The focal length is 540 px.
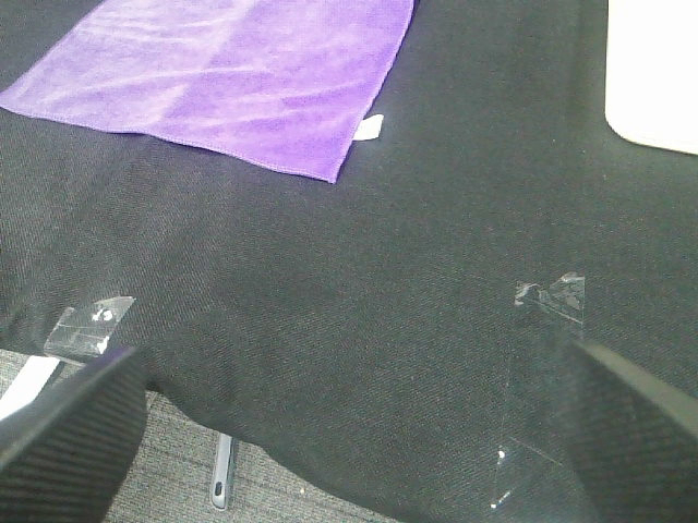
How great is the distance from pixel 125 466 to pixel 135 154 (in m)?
0.382

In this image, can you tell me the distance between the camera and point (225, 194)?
1.392 feet

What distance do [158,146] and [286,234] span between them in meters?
0.145

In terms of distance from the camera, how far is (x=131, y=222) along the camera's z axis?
410mm

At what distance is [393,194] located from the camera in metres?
0.420

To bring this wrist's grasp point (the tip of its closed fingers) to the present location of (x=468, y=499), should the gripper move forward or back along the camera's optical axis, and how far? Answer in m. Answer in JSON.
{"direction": "forward", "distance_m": 0.176}

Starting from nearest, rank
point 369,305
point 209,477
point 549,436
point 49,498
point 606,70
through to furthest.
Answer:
point 49,498, point 549,436, point 369,305, point 606,70, point 209,477

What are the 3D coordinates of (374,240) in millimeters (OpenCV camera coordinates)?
(18, -2, 396)

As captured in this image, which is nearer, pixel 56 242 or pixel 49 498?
pixel 49 498

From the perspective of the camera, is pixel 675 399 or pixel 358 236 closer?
pixel 675 399

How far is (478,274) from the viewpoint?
37.5cm

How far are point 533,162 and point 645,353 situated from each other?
6.49 inches

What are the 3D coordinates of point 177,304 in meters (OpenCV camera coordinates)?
(-0.116, 0.042, 0.369)

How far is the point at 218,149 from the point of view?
0.452 metres

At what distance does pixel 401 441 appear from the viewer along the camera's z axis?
314 millimetres

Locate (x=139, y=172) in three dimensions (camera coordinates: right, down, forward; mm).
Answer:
(-168, -56, 439)

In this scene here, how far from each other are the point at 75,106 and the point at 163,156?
0.106 m

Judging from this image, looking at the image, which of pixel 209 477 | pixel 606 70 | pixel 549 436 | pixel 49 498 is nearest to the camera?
pixel 49 498

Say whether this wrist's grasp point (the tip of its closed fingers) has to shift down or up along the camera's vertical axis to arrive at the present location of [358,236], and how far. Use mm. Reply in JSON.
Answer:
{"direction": "up", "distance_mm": 35}

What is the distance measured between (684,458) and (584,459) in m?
0.032

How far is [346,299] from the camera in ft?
1.209

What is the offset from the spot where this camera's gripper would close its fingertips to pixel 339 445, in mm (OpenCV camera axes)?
(-6, 85, 194)

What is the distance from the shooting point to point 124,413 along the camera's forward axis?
0.109 meters

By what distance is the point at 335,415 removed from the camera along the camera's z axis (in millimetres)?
324

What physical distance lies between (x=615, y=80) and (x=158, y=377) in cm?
43.4

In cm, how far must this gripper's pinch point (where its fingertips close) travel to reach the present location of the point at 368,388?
22.0
